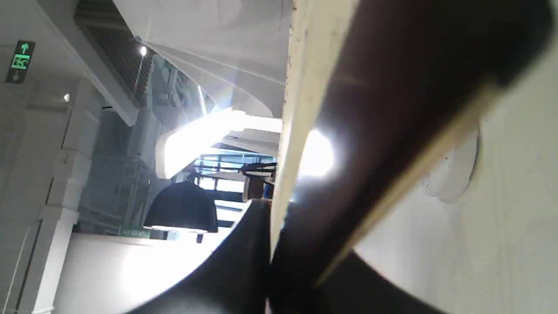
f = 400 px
<question>Say the depth of pixel (13,154). Round it. Say it as you would aloud.</question>
<answer>Four hundred forty-three centimetres.</answer>
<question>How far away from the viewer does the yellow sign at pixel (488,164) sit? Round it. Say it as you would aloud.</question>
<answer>Yellow sign not visible.</answer>
<question>Work out how far the green sign at pixel (19,61) is from the camera's viewpoint. Round it. Say it as you would aloud.</question>
<answer>Three hundred fifty-one centimetres.</answer>
